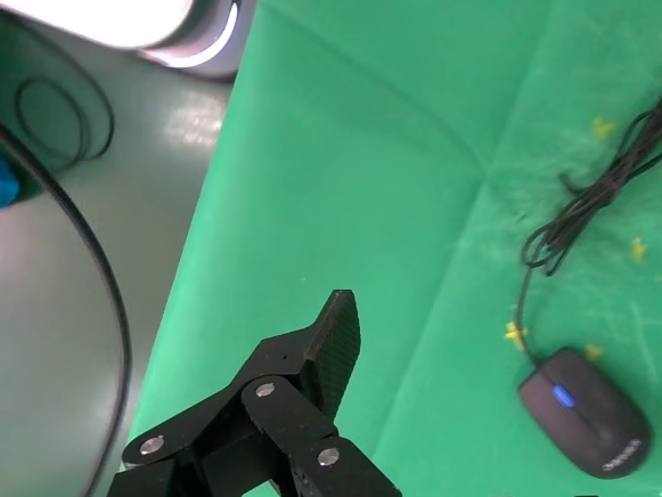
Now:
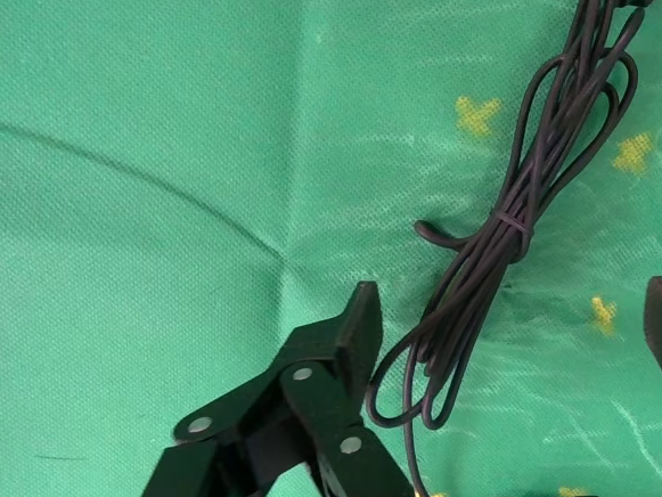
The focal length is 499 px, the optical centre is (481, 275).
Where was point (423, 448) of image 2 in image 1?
[527, 298]
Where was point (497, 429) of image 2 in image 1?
[565, 300]
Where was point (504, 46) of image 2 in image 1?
[625, 96]
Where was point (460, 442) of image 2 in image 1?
[543, 302]
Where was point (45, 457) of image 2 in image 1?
[330, 252]
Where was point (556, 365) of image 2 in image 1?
[606, 271]
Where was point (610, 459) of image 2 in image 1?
[621, 335]
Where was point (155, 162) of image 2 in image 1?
[440, 112]
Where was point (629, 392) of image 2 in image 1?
[641, 298]
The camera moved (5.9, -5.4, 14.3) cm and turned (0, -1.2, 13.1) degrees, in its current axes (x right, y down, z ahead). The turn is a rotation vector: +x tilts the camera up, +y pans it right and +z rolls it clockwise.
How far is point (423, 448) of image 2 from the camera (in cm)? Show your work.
Match in image 1: (527, 298)
Lens distortion: small
Corrected for the turn = (527, 298) rotated by (0, 1.2, -13.1) degrees = (542, 286)
Disparity in y = 286 - 448 = -162 px
Pixels from centre = 286 - 275 = 11 px
Depth = (focal length * move down - pixels from centre * move ahead) / disparity = (499 * (-5.4) - 11 * 14.3) / (-162) = (-2694.6 - 157.3) / (-162) = -2851.9 / (-162) = 17.6 cm
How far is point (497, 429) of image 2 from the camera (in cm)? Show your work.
Match in image 1: (565, 300)
Lens distortion: small
Corrected for the turn = (565, 300) rotated by (0, 1.2, -13.1) degrees = (579, 279)
Disparity in y = 279 - 429 = -150 px
Pixels from centre = 279 - 275 = 4 px
Depth = (focal length * move down - pixels from centre * move ahead) / disparity = (499 * (-5.4) - 4 * 14.3) / (-150) = (-2694.6 - 57.2) / (-150) = -2751.8 / (-150) = 18.3 cm
